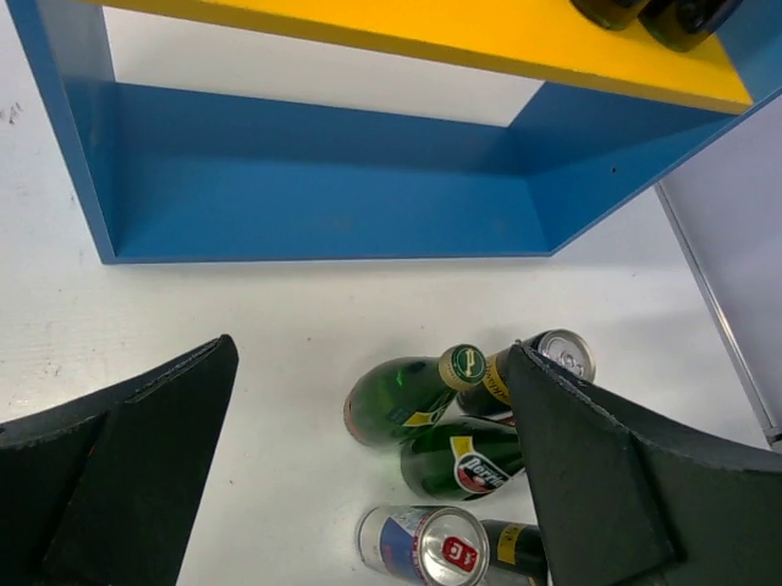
Relative to the gripper, the silver-blue can at (423, 543) is on the right.
Projected onto the approach axis, the distance from the fingertips to the green bottles at (397, 397) comes to 8 centimetres.
The left-right offset of the green bottles at (397, 397) with respect to the end effector is 1 centimetre right.
